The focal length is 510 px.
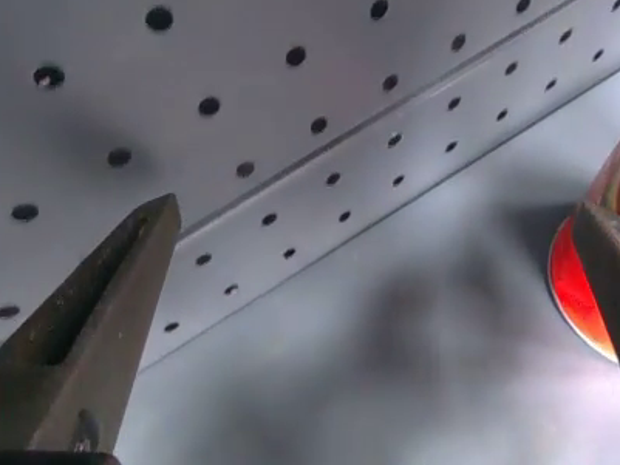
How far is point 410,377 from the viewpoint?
0.551 feet

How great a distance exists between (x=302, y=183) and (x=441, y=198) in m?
0.07

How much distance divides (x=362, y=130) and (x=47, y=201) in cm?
8.9

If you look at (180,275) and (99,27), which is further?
(180,275)

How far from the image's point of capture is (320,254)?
0.634 ft

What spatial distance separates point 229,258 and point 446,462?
94 millimetres

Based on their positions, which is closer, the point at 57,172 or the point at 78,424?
the point at 78,424

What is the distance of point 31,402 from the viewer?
0.07 m

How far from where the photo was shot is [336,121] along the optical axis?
150 millimetres

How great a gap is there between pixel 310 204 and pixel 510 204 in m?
0.08

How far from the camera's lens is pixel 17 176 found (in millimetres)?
113

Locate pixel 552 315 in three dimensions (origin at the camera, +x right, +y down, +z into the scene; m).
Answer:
(0.084, 0.029, 0.169)

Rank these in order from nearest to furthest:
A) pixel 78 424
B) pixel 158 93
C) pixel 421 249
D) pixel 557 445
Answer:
pixel 78 424, pixel 158 93, pixel 557 445, pixel 421 249

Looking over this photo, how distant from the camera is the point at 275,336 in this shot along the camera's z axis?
0.18 meters

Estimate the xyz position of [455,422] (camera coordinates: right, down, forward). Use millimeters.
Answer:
(47, 61, 158)

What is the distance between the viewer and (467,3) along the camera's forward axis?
0.14m

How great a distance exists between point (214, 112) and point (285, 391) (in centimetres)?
9.8

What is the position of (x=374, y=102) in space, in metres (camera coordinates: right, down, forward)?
(0.020, -0.039, 0.152)

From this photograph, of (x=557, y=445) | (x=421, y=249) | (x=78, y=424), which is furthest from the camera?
(x=421, y=249)

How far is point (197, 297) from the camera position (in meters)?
0.17

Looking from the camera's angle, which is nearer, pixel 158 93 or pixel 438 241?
pixel 158 93

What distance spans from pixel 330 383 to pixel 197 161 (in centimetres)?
8.8

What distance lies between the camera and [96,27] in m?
0.10
